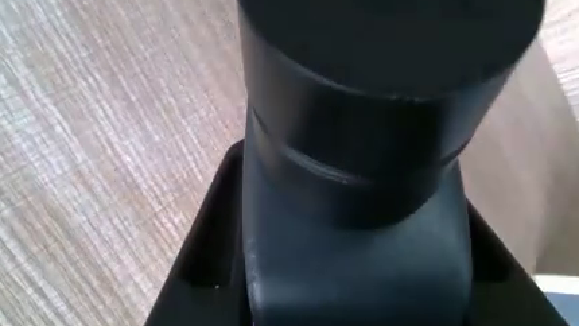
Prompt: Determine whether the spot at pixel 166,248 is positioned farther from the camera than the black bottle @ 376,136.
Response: Yep.

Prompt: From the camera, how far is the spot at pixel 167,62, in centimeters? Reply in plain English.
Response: From the lens, the spot at pixel 167,62 is about 18 cm away.

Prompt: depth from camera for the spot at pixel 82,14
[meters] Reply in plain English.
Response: The spot at pixel 82,14 lies at roughly 0.17 m from the camera.

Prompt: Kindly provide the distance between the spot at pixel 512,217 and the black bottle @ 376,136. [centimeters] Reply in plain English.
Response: Taking depth into account, the spot at pixel 512,217 and the black bottle @ 376,136 are 30 cm apart.

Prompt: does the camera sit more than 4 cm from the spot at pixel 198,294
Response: Yep.

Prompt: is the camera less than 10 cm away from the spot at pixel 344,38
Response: Yep.

